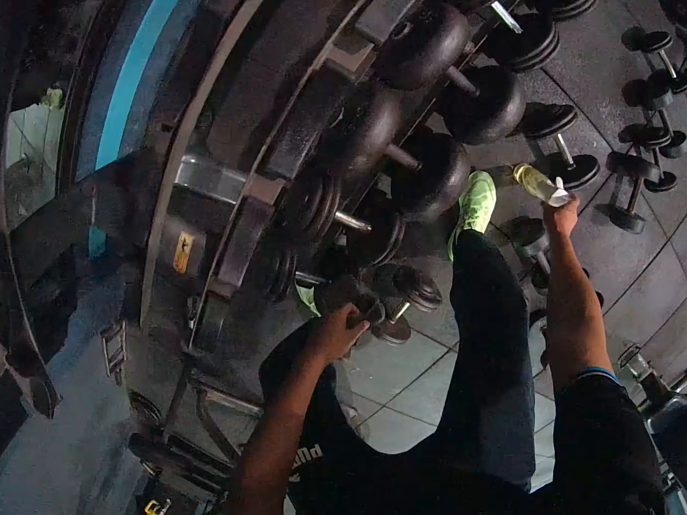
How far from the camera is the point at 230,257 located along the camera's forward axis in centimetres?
46.6

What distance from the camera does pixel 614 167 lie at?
28.86 inches

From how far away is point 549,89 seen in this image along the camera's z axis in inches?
27.10

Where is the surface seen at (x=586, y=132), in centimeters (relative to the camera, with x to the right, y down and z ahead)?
(76.2, -41.4, 71.6)

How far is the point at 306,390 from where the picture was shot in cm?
45.4

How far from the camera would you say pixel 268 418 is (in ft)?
1.318

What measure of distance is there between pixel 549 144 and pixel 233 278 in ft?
3.052

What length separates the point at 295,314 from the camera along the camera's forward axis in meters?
1.148

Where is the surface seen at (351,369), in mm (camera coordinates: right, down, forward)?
(25, 492, 1320)

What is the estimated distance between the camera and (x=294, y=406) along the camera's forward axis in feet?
1.367

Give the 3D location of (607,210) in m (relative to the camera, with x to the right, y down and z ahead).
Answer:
(0.928, -0.174, 0.806)

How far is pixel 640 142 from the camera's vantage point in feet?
2.156

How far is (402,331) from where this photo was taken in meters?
1.021
